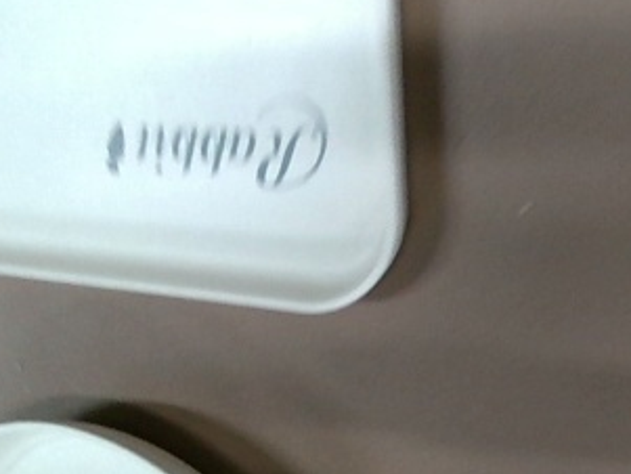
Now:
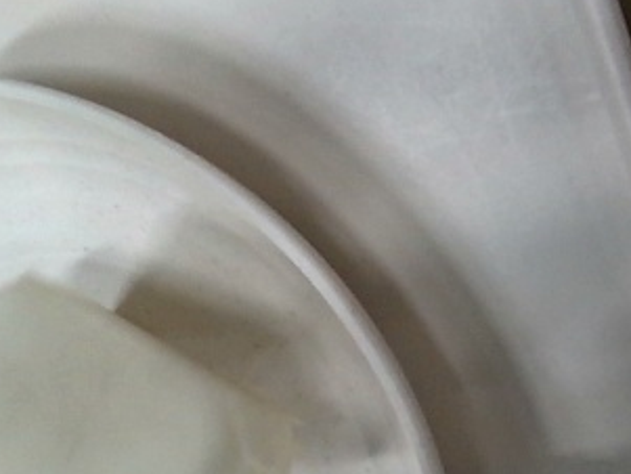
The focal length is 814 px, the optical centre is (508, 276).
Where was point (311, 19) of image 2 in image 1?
out of view
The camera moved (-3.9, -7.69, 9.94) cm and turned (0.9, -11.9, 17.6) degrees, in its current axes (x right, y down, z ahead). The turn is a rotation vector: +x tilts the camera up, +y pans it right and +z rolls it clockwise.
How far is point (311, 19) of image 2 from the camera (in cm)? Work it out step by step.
Same point in image 1: out of view, so can't triangulate
Estimated depth ~ 13.9 cm
